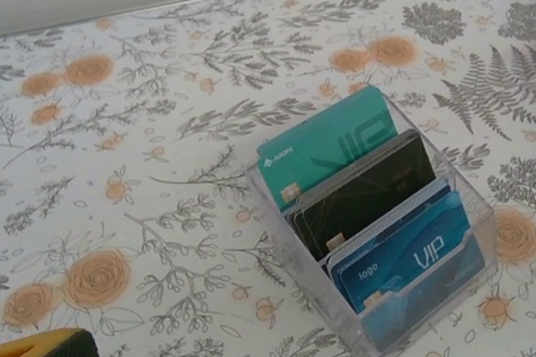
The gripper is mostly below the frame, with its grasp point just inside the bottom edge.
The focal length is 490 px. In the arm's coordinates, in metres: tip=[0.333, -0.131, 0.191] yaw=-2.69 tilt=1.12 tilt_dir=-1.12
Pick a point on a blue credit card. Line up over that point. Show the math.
Blue credit card: at (432, 235)
Going straight down, the gripper lands: below the picture
Gap right in the picture ≈ 0.056 m
Gap up in the picture ≈ 0.113 m
Picture right, in the arm's axes = (cos(yaw), sin(yaw)) = (cos(-2.69), sin(-2.69)) = (-0.900, -0.436)
Picture up, in the arm's axes = (-sin(yaw), cos(yaw)) = (0.436, -0.900)
Move = gap right × picture right + gap up × picture up = 0.056 × (-0.900, -0.436) + 0.113 × (0.436, -0.900) = (-0.001, -0.126) m
Target = tip + move = (0.333, -0.131) + (-0.001, -0.126) = (0.332, -0.257) m
Distance to move = √((-0.001)² + (-0.126)²) = 0.126 m
Lined up already (within 0.02 m)? 0.126 ≥ 0.02, so no
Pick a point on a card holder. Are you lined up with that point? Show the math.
Card holder: at (374, 335)
Going straight down, the gripper lands: below the picture
Gap right in the picture ≈ 0.021 m
Gap up in the picture ≈ 0.062 m
Picture right, in the arm's axes = (cos(yaw), sin(yaw)) = (cos(-2.69), sin(-2.69)) = (-0.900, -0.436)
Picture up, in the arm's axes = (-sin(yaw), cos(yaw)) = (0.436, -0.900)
Move = gap right × picture right + gap up × picture up = 0.021 × (-0.900, -0.436) + 0.062 × (0.436, -0.900) = (0.008, -0.065) m
Target = tip + move = (0.333, -0.131) + (0.008, -0.065) = (0.341, -0.196) m
Distance to move = √(0.008² + (-0.065)²) = 0.065 m
Lined up (within 0.02 m)? 0.065 ≥ 0.02, so no
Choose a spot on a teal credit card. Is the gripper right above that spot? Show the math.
Teal credit card: at (307, 154)
Going straight down, the gripper lands: below the picture
Gap right in the picture ≈ -0.013 m
Gap up in the picture ≈ 0.151 m
Picture right, in the arm's axes = (cos(yaw), sin(yaw)) = (cos(-2.69), sin(-2.69)) = (-0.900, -0.436)
Picture up, in the arm's axes = (-sin(yaw), cos(yaw)) = (0.436, -0.900)
Move = gap right × picture right + gap up × picture up = -0.013 × (-0.900, -0.436) + 0.151 × (0.436, -0.900) = (0.078, -0.130) m
Target = tip + move = (0.333, -0.131) + (0.078, -0.130) = (0.411, -0.261) m
Distance to move = √(0.078² + (-0.130)²) = 0.152 m
Lined up (within 0.02 m)? 0.152 ≥ 0.02, so no
